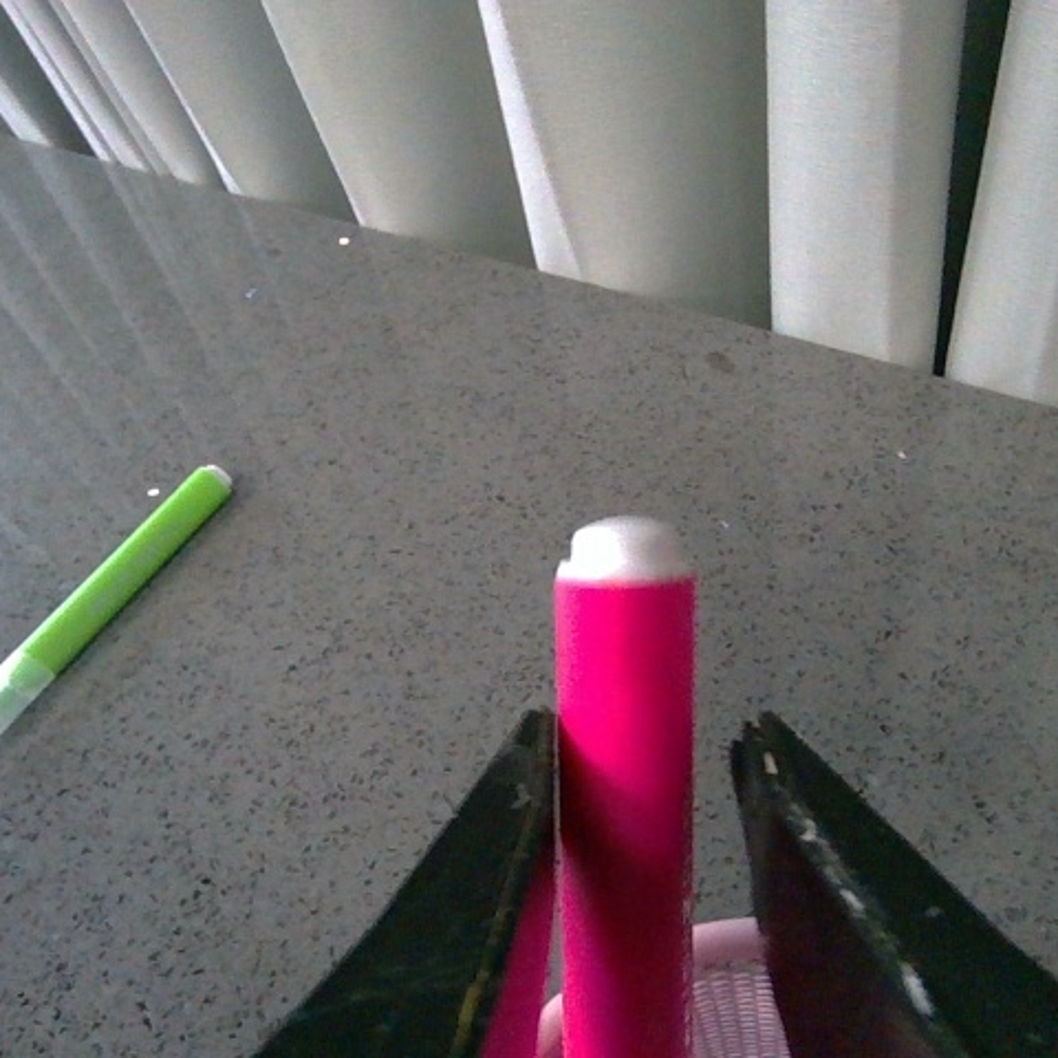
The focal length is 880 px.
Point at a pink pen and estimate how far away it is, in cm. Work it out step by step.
Location: (624, 594)
Edges: (558, 786), (691, 786)
Apparent size = 691 - 558 = 133 px
Actual size: about 1.4 cm
Depth = focal length * actual size / apparent size = 880 * 1.4 / 133 = 9.3 cm
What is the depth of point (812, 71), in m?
0.250
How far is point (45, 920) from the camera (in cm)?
24.4
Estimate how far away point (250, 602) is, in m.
0.310
